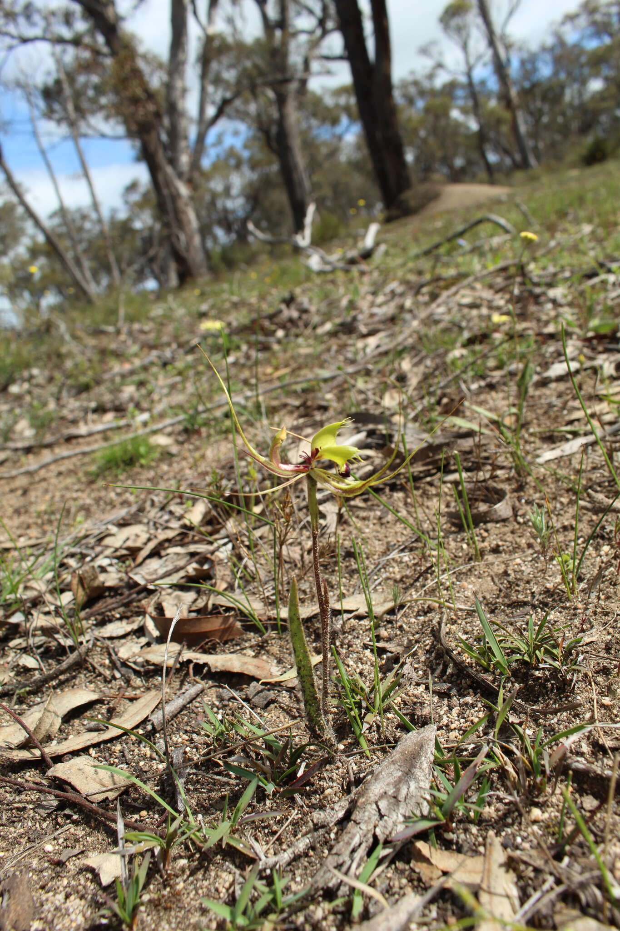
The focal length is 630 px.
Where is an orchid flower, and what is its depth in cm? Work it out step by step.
Pixel: (337, 488)
Edge pixels: (312, 437), (321, 739)
Apparent size = √((321 - 312)² + (739 - 437)²) = 302 px
True size ≈ 15.3 cm
Distance from the camera = focal length · true size / apparent size = 630 · 15.3 / 302 = 31.9 cm
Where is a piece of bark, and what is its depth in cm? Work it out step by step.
Pixel: (383, 804)
Edge pixels: (324, 888), (435, 728)
Apparent size = √((435 - 324)² + (888 - 728)²) = 195 px
True size ≈ 10.4 cm
Distance from the camera = focal length · true size / apparent size = 630 · 10.4 / 195 = 33.6 cm
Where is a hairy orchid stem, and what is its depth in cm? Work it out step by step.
Pixel: (321, 594)
Edge pixels: (310, 475), (326, 713)
Apparent size = √((326 - 310)² + (713 - 475)²) = 239 px
True size ≈ 13.2 cm
Distance from the camera = focal length · true size / apparent size = 630 · 13.2 / 239 = 34.8 cm
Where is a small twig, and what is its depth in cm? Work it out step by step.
Pixel: (164, 685)
Edge pixels: (169, 767), (181, 602)
Apparent size = √((181 - 169)² + (767 - 602)²) = 165 px
True size ≈ 9.8 cm
Distance from the camera = focal length · true size / apparent size = 630 · 9.8 / 165 = 37.4 cm
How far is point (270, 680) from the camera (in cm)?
44.8
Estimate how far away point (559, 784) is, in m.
0.329
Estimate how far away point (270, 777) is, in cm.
36.5
